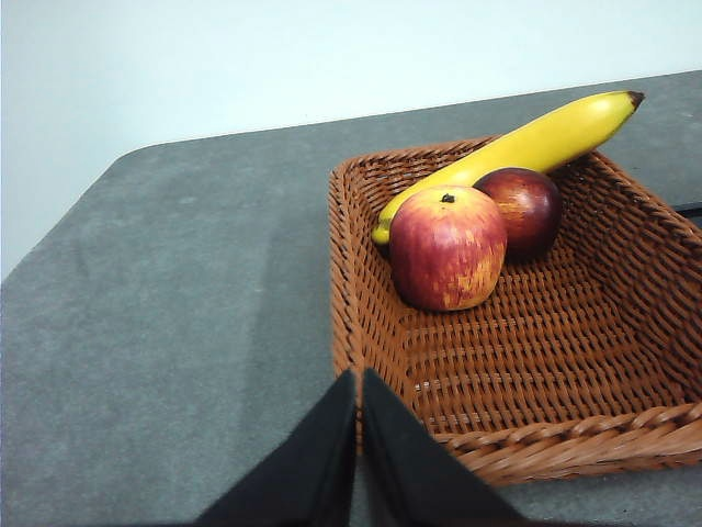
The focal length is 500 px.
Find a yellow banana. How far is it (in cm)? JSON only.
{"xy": [572, 131], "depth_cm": 33.4}
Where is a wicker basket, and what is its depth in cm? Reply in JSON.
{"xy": [568, 376], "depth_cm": 25.5}
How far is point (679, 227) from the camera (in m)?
0.265
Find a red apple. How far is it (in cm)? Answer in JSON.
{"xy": [446, 231], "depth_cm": 27.1}
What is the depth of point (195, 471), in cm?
24.2
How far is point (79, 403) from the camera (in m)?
0.289
